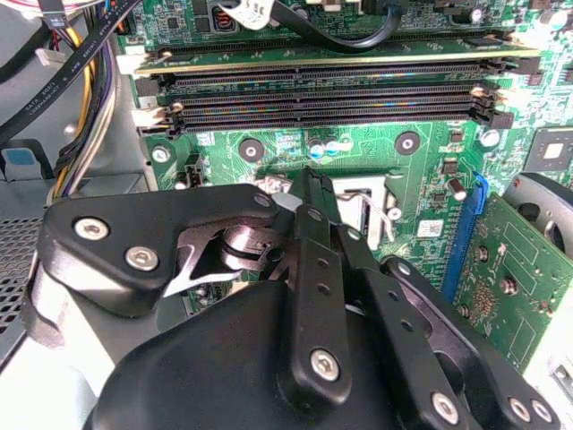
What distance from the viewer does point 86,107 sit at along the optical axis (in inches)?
5.96

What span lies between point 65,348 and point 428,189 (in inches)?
6.65

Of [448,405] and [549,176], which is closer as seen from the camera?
[448,405]

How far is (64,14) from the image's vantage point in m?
0.103

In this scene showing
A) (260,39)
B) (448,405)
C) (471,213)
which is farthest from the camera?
(471,213)

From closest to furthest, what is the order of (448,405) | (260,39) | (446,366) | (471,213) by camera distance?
(448,405)
(446,366)
(260,39)
(471,213)

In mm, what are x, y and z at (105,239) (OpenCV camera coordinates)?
(-36, 5, 71)

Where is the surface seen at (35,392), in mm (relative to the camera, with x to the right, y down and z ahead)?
(-72, 52, 101)

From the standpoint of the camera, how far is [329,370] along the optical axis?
6.2cm

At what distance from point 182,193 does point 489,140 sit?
0.148m

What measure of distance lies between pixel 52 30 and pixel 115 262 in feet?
0.437

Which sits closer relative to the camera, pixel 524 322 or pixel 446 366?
pixel 446 366

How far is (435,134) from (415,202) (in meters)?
0.038

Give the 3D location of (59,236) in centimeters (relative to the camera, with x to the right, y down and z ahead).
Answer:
(-4.2, 0.4, 6.6)

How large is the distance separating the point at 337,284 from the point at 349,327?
0.011m

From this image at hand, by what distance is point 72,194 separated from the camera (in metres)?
0.170

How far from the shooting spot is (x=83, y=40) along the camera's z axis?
132 millimetres

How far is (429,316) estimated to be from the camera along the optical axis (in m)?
0.105

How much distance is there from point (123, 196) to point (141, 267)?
23 millimetres

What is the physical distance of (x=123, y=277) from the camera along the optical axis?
66 mm

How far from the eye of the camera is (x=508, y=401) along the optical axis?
0.261 ft

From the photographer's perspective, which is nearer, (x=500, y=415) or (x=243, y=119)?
(x=500, y=415)

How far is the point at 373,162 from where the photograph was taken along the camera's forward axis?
176 mm
